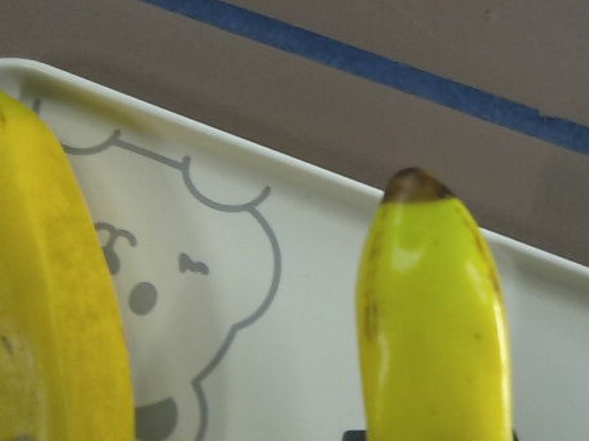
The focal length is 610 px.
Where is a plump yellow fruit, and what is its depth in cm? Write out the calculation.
Position in the image: (431, 311)
Endpoints: (358, 314), (504, 307)
Apparent span = sqrt((504 - 358)**2 + (314 - 307)**2) = 146 px
Real span ~ 2.9 cm
Distance from the camera = focal length * real span / apparent span = 610 * 2.9 / 146 = 12.1 cm
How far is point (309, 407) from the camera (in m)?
0.197
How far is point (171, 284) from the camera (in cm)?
20.2
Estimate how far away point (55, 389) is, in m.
0.165
